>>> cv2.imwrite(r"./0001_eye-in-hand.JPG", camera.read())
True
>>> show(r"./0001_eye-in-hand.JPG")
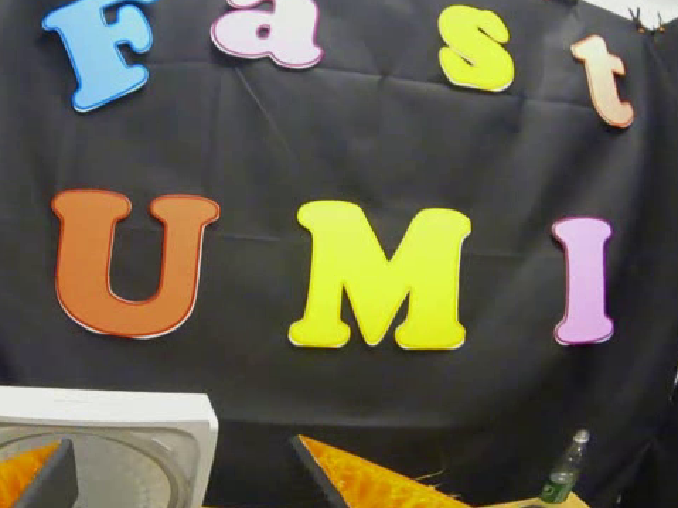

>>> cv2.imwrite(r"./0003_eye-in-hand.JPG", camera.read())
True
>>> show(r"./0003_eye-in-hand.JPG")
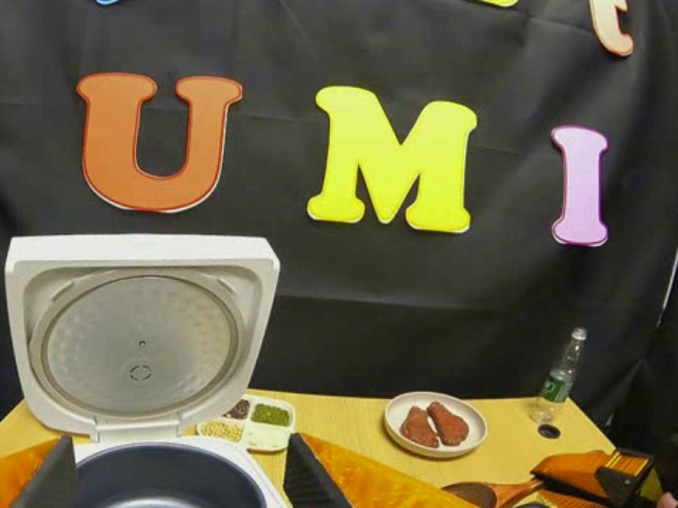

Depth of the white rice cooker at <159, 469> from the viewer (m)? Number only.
0.40
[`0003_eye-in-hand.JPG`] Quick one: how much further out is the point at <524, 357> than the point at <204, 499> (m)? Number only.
0.54
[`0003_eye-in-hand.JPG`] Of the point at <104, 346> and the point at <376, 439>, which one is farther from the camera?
point at <376, 439>
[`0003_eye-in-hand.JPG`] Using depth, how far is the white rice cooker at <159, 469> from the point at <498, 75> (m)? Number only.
0.98
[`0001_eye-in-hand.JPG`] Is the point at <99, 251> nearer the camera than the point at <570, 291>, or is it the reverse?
point at <99, 251>
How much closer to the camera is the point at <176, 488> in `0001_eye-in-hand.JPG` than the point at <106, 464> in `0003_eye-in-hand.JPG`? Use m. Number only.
0.05
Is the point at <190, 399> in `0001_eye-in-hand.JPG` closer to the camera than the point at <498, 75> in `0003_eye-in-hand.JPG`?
Yes
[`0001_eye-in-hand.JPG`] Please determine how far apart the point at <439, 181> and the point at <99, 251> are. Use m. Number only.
0.65
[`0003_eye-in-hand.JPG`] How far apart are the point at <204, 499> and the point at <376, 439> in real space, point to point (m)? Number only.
0.33
